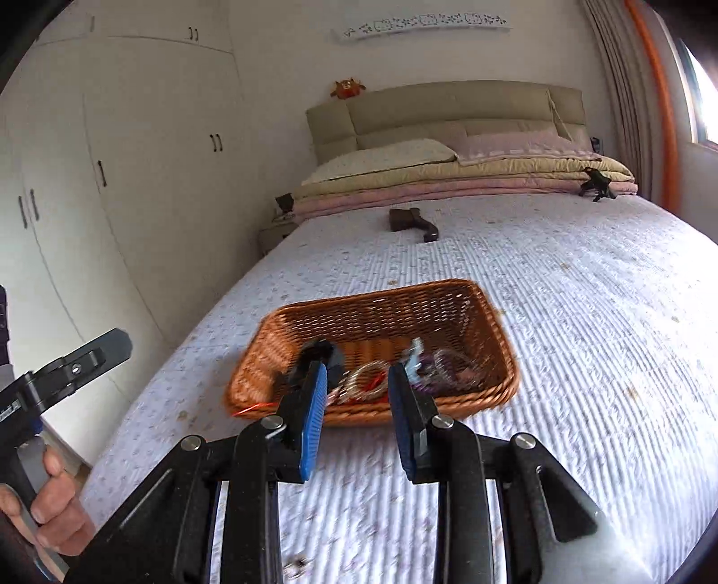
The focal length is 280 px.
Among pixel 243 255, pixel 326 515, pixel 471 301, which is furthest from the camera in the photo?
pixel 243 255

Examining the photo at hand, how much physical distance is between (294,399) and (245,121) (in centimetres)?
221.7

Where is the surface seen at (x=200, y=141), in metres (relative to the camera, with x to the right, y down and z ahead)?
(-0.933, -0.931, 1.244)

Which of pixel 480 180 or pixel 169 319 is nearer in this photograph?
pixel 480 180

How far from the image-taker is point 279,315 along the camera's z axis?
0.378 m

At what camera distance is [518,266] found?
0.461m

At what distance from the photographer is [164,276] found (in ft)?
3.522

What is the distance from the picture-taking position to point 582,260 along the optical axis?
1.390 feet

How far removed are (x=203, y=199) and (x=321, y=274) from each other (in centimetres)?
118.1

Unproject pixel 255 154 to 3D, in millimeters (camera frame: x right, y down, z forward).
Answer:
(-773, -1085, 1773)

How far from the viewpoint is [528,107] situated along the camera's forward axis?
3.762 ft

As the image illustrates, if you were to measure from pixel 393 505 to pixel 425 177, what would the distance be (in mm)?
1121

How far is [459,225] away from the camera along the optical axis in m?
0.719

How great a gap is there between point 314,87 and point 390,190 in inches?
45.80

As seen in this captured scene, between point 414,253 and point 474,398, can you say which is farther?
point 414,253

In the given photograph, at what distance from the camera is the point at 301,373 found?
0.985ft

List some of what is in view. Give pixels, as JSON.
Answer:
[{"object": "red thread", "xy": [379, 379]}]

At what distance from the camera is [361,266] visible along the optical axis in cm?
60.3
